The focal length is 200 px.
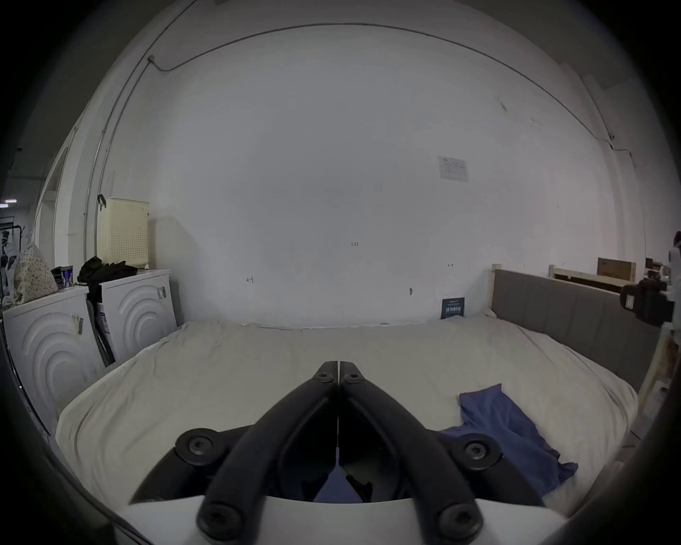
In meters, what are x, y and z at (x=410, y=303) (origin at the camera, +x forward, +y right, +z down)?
(1.180, 0.422, 0.184)

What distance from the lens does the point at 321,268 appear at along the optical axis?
115.0cm

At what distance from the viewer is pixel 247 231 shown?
3.668ft

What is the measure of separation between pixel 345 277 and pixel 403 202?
0.56m

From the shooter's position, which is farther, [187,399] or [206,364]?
[206,364]

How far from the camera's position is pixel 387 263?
1151 mm

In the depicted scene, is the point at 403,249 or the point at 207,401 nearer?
the point at 207,401

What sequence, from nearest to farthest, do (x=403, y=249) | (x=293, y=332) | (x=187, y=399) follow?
(x=187, y=399), (x=293, y=332), (x=403, y=249)

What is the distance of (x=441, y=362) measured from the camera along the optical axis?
659 millimetres

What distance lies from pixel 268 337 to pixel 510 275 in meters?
1.39

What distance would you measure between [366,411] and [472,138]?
5.588 ft

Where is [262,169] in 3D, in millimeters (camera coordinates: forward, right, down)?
(1068, -479, -637)

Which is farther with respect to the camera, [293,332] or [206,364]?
[293,332]

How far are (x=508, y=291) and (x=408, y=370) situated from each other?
0.84m

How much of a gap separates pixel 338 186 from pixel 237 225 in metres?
0.65

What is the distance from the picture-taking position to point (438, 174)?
108.4cm

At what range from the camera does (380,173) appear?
1.08 meters

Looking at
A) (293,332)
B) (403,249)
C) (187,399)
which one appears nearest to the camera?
(187,399)

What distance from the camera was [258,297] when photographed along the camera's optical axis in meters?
1.17

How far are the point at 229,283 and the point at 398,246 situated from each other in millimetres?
1060

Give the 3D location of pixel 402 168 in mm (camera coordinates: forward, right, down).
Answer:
(1080, 368, -638)

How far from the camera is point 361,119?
1032 millimetres

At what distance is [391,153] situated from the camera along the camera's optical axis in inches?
41.99
